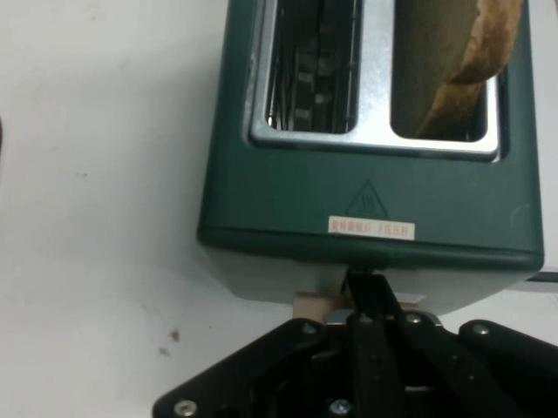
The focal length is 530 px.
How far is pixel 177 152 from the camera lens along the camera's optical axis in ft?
1.181

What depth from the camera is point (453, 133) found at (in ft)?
0.656

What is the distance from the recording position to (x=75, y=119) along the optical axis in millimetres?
370

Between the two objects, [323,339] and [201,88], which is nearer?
[323,339]

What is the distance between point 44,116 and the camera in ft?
1.218

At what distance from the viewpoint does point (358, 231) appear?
0.181 m

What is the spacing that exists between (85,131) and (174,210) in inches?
3.43

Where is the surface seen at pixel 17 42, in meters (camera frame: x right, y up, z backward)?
(-0.192, 0.122, -0.390)

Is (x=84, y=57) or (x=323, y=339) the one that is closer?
(x=323, y=339)

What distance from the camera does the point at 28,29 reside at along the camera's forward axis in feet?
1.289

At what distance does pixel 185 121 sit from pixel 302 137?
0.635 ft

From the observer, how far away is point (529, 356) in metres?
0.125

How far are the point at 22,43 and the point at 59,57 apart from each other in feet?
0.104

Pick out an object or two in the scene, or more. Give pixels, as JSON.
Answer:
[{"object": "tan lever", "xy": [315, 305]}]

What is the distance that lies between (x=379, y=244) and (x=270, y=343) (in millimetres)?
68

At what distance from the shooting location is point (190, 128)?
36.5cm

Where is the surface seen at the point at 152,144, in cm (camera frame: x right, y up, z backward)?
(-8.7, 4.4, -36.2)

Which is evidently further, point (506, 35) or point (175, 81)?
point (175, 81)
